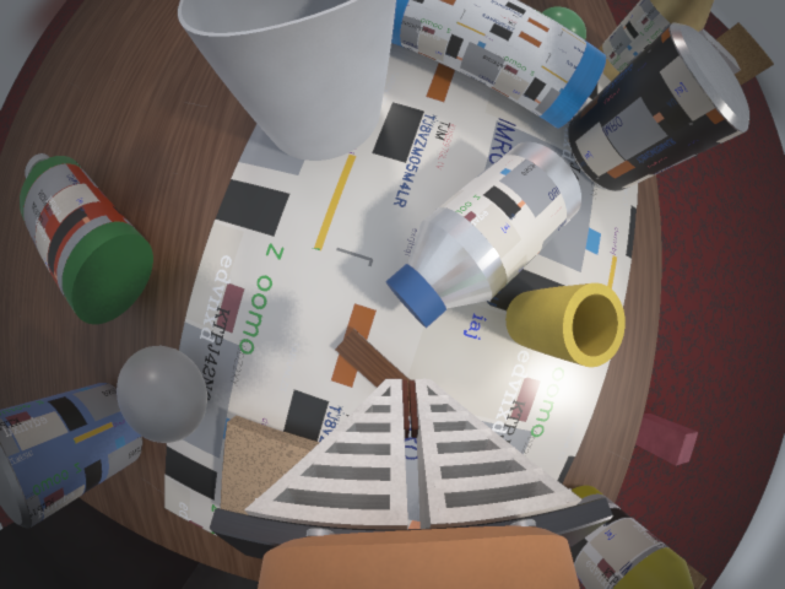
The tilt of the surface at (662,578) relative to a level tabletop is 67°.
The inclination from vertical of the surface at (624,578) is 1°.
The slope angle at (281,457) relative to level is 0°.
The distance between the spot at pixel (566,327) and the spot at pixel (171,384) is 19 centimetres.
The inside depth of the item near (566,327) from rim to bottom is 6 centimetres.
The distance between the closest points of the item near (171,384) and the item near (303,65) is 13 centimetres.
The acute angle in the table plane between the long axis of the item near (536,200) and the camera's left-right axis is 41°.
